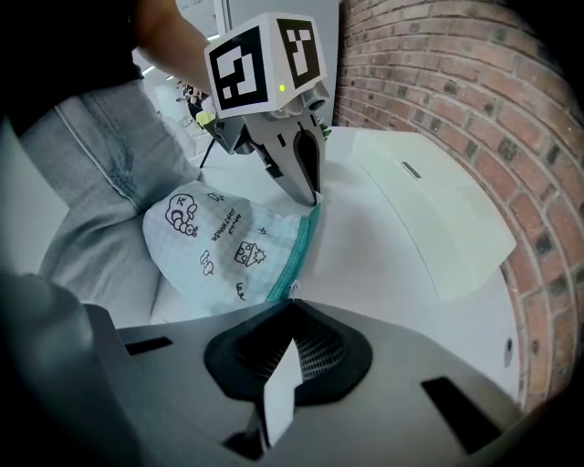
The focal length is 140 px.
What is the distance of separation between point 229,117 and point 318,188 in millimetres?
133

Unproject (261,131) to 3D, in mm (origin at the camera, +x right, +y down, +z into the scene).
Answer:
(-27, -85, 99)

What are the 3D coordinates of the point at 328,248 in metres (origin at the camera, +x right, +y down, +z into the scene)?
(0.041, 0.019, 0.158)

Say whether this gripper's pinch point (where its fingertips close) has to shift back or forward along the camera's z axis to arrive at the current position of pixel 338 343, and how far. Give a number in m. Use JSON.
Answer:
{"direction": "back", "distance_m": 0.053}

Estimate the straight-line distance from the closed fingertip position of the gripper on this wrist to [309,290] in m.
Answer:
0.04

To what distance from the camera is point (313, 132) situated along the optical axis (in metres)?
0.15

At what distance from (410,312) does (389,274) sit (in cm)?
5.0

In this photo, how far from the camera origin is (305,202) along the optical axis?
18.1cm

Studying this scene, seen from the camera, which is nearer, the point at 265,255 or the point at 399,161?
the point at 265,255

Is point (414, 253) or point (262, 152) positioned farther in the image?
point (414, 253)

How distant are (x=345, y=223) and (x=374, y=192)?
9.3 cm

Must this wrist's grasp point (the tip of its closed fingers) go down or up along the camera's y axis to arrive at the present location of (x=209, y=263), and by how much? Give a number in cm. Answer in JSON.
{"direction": "up", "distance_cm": 2.6}

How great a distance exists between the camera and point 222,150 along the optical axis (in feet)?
1.05

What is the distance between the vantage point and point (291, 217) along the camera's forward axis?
0.17 metres

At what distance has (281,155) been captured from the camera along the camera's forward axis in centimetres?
12.5

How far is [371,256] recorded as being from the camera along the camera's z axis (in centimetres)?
14.9

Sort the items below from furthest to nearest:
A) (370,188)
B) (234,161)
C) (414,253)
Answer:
1. (234,161)
2. (370,188)
3. (414,253)

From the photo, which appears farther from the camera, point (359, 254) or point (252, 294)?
point (359, 254)

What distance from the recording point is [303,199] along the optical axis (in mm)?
175

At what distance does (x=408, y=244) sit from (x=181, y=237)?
0.875 feet

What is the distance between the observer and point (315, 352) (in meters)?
0.07

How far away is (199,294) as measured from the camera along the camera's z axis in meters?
0.11

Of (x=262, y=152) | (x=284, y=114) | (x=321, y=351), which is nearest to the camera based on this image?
(x=321, y=351)

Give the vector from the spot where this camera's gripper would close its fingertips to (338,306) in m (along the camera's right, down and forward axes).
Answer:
(0.051, 0.020, 0.015)

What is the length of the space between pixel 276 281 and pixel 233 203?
9.7 cm

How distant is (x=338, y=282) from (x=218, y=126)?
0.20m

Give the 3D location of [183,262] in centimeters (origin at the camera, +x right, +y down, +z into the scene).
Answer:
(-10.7, 2.9, 11.2)
